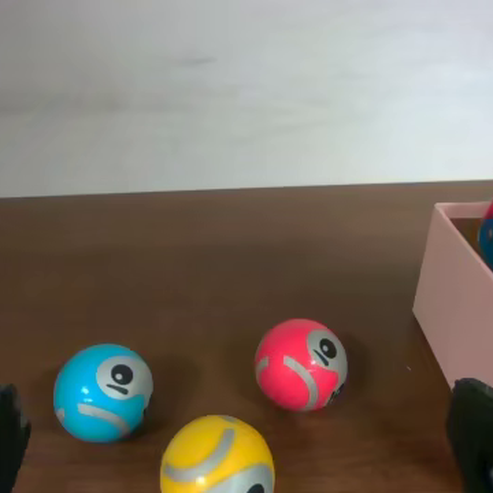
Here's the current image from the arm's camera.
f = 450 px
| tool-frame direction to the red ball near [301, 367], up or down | down |
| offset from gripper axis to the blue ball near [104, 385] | left 8cm, down 11cm |
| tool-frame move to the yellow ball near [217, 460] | left 1cm, down 11cm, forward 7cm |
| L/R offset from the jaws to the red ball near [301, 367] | right 4cm |
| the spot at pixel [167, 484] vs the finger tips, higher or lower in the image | lower |
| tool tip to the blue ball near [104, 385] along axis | 12cm |
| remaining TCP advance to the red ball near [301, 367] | 14cm |
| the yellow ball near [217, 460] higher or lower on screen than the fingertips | lower |
